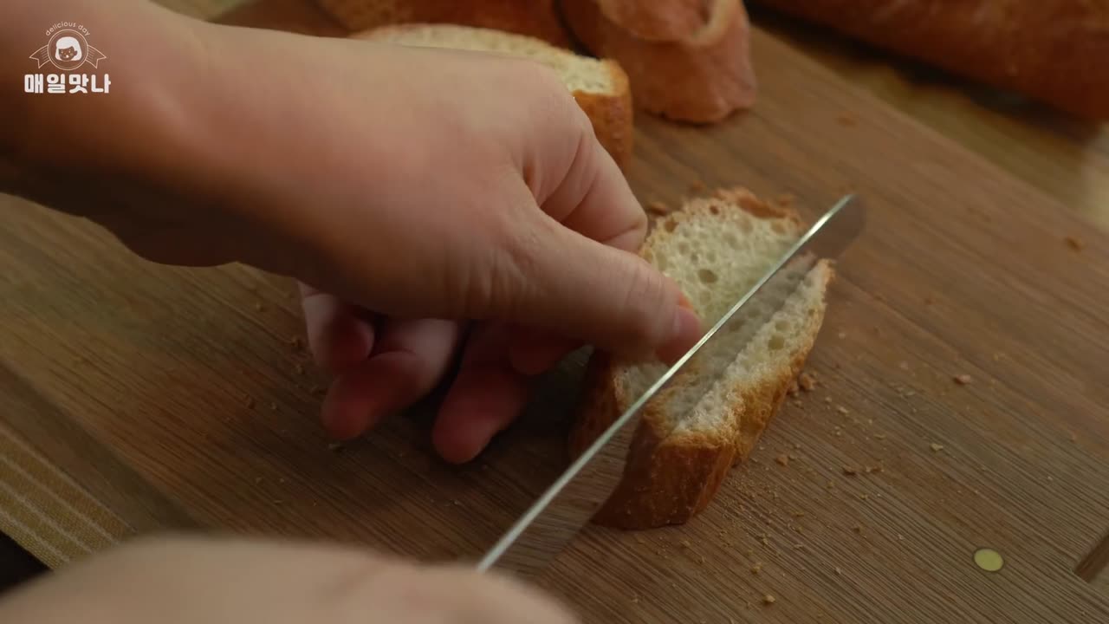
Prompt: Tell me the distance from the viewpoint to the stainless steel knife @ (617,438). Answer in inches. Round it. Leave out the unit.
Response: 13

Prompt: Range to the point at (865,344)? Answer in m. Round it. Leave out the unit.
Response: 0.41

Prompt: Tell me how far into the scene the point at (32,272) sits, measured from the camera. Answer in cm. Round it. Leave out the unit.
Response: 40

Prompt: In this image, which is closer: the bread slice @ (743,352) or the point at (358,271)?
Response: point at (358,271)

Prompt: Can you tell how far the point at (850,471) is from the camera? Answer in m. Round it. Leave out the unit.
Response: 0.38

